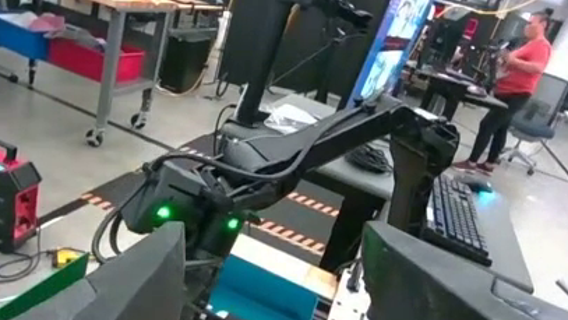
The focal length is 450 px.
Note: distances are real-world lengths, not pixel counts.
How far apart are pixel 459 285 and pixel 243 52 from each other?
18.150 ft

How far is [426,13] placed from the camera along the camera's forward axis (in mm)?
1574

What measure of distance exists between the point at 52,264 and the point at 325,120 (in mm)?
1804

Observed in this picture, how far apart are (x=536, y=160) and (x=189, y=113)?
172.01 inches

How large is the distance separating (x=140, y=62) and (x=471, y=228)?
9.425 ft

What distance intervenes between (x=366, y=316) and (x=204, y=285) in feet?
1.442

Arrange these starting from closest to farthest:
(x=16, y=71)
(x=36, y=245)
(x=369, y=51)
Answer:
(x=369, y=51), (x=36, y=245), (x=16, y=71)

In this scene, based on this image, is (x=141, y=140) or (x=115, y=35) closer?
(x=115, y=35)

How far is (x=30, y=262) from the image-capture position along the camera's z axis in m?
1.875

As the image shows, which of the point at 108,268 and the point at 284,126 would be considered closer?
the point at 108,268

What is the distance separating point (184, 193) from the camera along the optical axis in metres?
0.461

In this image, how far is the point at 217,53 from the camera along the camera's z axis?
18.211ft

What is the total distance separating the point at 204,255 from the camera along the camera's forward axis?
1.575ft

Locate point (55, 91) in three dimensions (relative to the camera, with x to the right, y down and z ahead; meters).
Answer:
(-2.020, -0.606, 3.791)

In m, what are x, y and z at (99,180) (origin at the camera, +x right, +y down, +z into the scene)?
(-1.135, 0.129, 2.678)

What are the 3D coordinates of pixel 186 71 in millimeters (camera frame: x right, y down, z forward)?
(-1065, -954, 4826)

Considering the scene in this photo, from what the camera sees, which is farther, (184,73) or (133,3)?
(184,73)

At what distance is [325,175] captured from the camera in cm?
110.0

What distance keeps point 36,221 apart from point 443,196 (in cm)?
187.9

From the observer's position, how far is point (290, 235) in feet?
8.983

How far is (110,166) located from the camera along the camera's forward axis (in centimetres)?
289.0

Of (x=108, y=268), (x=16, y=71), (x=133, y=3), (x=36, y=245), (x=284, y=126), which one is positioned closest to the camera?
(x=108, y=268)

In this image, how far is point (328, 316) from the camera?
796 millimetres
